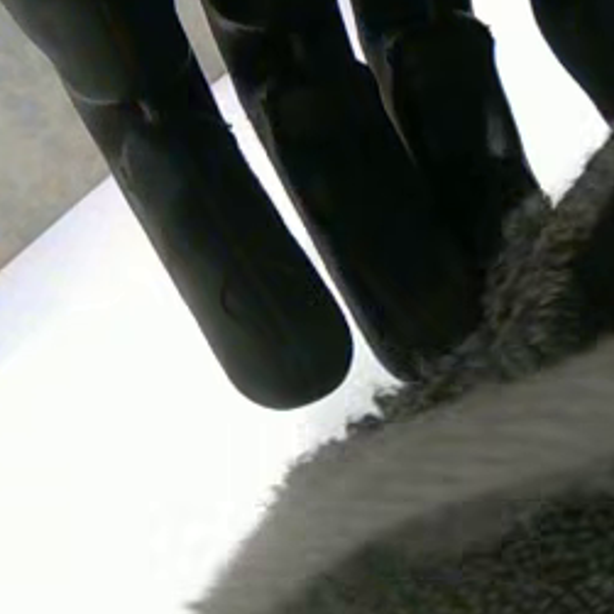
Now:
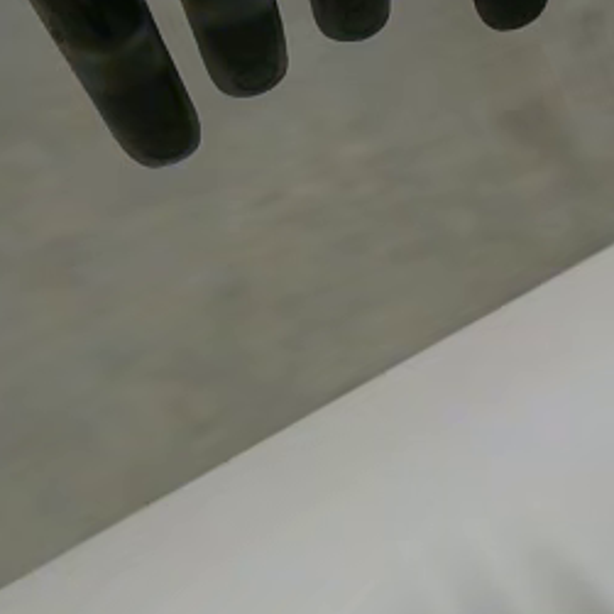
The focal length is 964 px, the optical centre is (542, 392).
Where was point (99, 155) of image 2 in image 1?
out of view
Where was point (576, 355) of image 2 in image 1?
out of view
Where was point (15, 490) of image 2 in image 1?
[43, 87]
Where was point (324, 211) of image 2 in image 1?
out of view
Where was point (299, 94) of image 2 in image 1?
out of view
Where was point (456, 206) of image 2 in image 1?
out of view
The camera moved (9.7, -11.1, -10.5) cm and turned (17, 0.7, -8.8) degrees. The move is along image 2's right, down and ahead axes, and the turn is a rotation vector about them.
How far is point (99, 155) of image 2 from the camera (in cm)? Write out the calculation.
Match in image 1: out of view, so can't triangulate
Depth ≈ 59.5 cm
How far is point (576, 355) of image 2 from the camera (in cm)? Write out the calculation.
Match in image 1: out of view, so can't triangulate
Depth ≈ 55.9 cm
